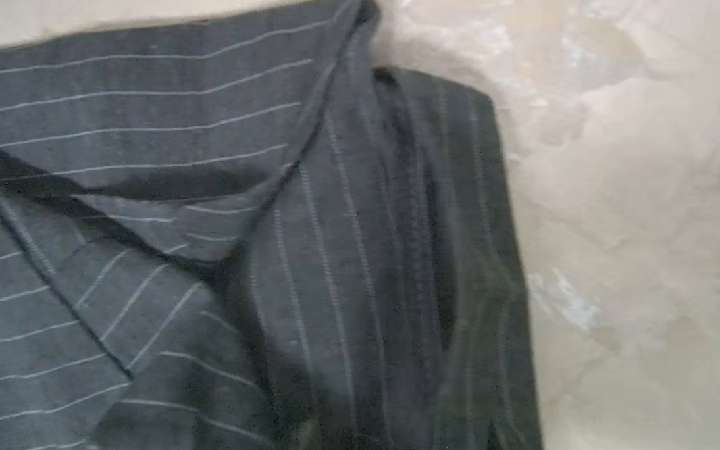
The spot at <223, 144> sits 6.3 in from the camera.
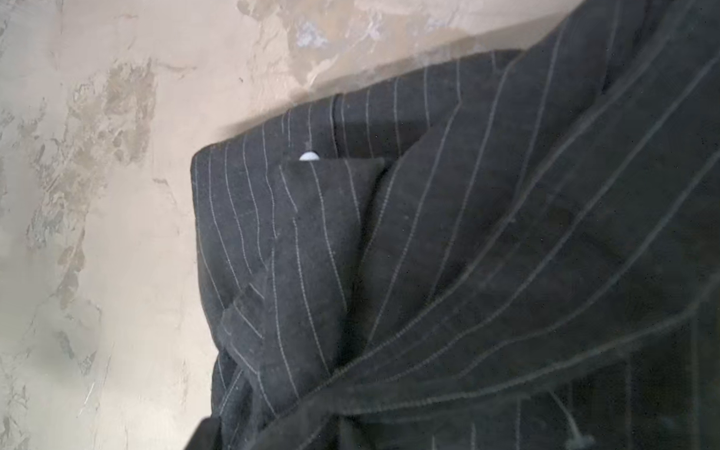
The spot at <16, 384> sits 13.5 in from the camera.
